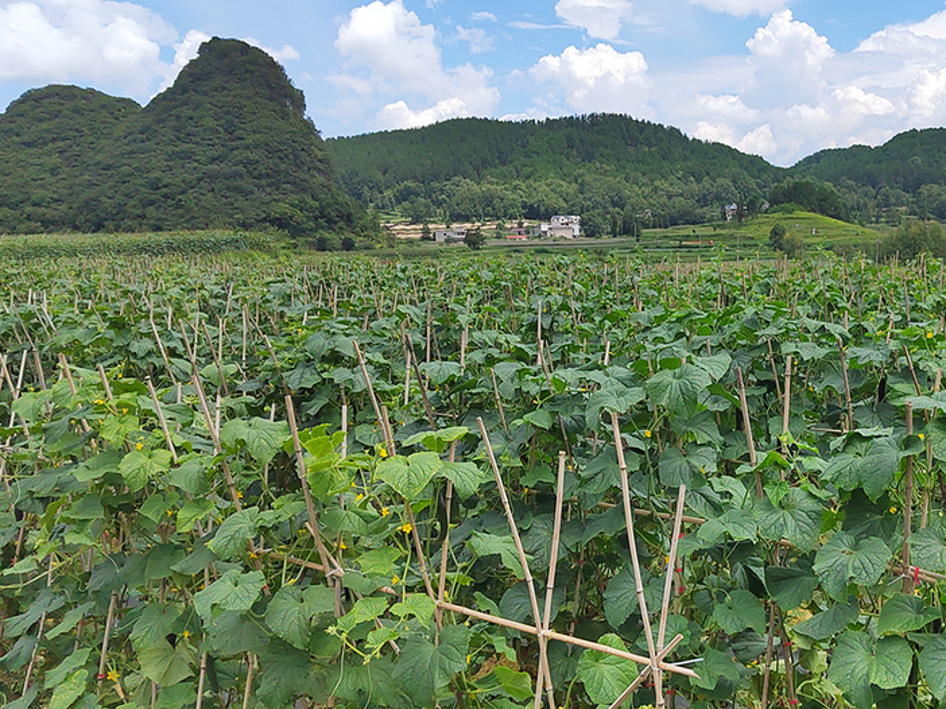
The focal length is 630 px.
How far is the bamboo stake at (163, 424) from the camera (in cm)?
231.4
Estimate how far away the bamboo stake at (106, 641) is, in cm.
268.8
